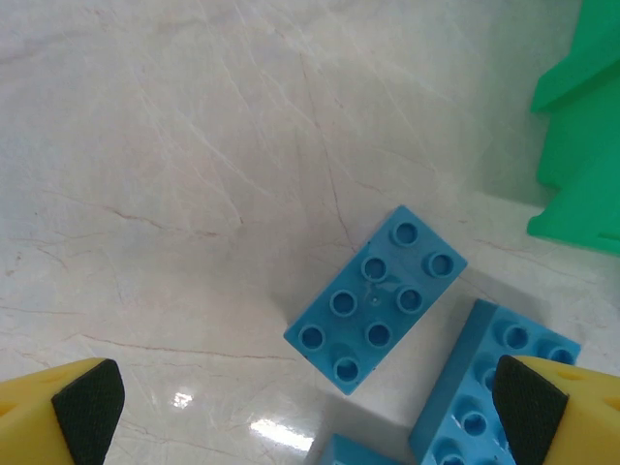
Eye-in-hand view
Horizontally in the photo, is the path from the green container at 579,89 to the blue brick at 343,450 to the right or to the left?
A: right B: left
B

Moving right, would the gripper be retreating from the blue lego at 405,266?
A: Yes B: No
B

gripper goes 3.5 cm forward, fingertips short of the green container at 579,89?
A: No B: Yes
B

